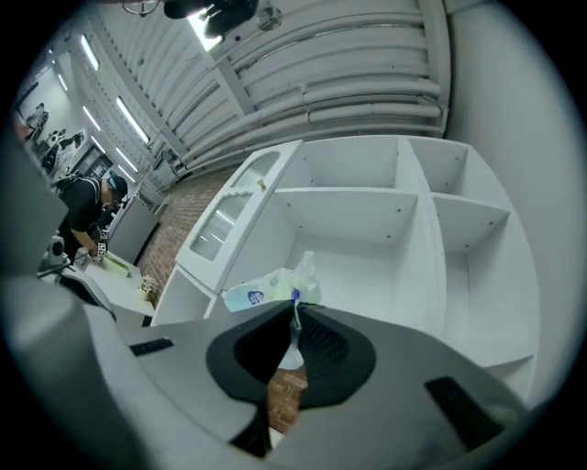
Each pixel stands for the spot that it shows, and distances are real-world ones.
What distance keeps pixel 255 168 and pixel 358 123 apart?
0.935 m

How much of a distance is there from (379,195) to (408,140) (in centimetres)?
31.0

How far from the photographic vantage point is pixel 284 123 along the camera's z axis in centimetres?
100.9

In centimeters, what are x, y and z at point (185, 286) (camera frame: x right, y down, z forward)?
(-41.2, 20.2, 42.7)

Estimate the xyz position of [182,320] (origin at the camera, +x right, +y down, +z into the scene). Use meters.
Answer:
(-0.445, 0.346, 0.404)

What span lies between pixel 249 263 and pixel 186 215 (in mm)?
1549

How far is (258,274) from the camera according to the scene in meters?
0.396

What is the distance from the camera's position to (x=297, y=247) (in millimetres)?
559

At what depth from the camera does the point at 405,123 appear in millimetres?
677

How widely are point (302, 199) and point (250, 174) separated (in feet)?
0.927

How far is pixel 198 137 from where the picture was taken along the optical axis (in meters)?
1.834

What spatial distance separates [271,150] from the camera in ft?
1.952

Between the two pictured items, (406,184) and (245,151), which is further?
(245,151)

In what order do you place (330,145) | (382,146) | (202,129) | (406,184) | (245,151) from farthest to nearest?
(202,129)
(245,151)
(330,145)
(382,146)
(406,184)

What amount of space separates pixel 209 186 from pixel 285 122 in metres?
1.196

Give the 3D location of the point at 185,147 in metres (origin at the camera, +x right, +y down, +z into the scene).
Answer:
(-2.216, -1.755, 2.120)

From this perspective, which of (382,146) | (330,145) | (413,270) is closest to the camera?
(413,270)

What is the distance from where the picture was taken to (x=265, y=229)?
1.331 ft

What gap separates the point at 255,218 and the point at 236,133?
1853mm

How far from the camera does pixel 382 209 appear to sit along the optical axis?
31.6 centimetres

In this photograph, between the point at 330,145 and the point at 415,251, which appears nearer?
the point at 415,251

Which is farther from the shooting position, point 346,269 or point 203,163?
point 203,163

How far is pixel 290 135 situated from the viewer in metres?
1.140
